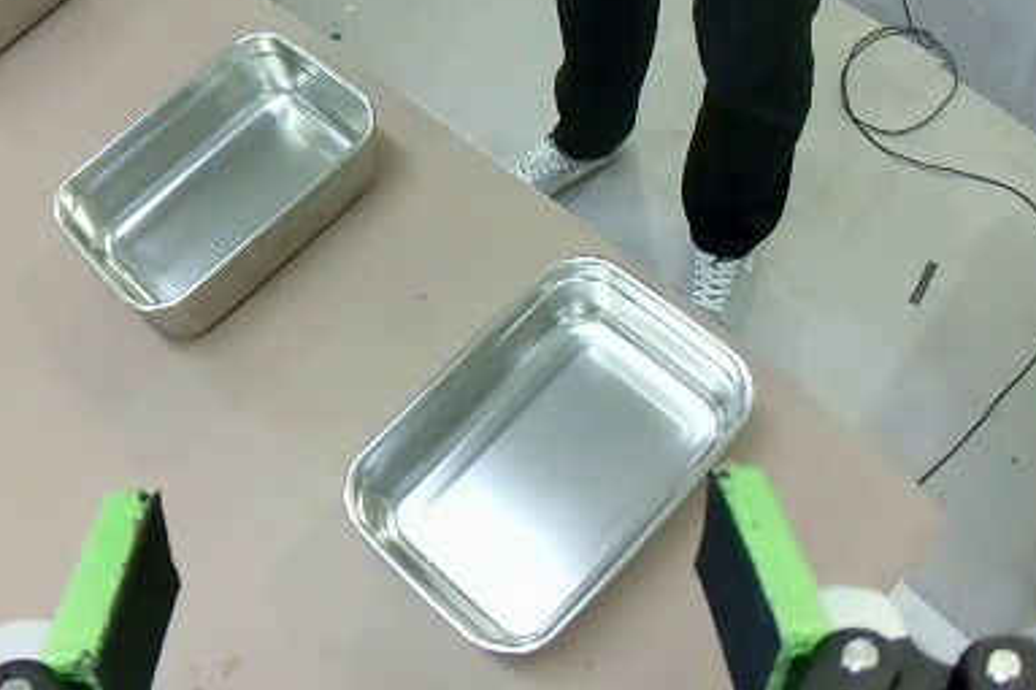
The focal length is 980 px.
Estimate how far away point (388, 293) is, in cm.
56.6
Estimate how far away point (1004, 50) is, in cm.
159.5
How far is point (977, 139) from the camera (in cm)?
151.0
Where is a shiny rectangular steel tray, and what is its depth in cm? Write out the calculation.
Position in the image: (561, 439)
Endpoints: (414, 587), (684, 318)
Size in the image = √((684 - 414)² + (587 - 318)²) = 381 px
True size ≈ 18.8 cm
Depth = focal length × true size / size in the image = 980 × 18.8 / 381 = 48.4 cm
